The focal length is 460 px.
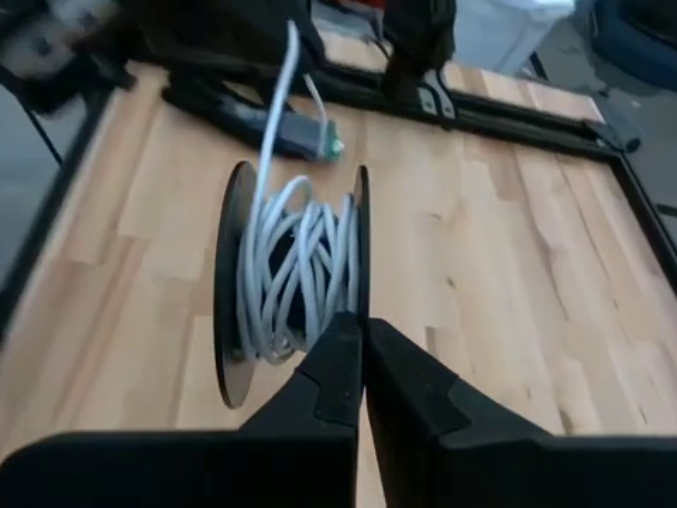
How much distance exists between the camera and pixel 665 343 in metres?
0.540

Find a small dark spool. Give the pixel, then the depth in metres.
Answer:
[236, 288], 0.109 metres

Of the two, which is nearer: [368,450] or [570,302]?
[368,450]

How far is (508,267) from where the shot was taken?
54.1 centimetres

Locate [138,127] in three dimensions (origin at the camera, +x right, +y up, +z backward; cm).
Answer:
(-22.7, 14.3, -50.8)

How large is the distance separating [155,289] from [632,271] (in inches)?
22.68

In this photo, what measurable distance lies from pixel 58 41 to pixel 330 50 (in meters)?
0.563

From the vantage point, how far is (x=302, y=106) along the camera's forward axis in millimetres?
605

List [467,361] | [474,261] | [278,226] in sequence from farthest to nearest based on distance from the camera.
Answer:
[474,261] > [467,361] > [278,226]

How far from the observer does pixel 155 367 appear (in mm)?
365

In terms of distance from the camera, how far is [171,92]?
53.3cm

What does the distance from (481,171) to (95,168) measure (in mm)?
479

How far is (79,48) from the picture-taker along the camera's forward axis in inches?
7.30

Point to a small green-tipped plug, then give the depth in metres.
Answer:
(327, 144), 0.537 metres

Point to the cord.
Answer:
(287,275)

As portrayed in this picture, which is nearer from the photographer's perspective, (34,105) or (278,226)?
(278,226)

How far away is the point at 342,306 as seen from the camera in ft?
0.350

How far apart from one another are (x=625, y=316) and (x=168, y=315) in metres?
0.510

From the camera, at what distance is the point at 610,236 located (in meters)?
0.629

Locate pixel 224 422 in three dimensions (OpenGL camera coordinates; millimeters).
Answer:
(-90, -133, -356)
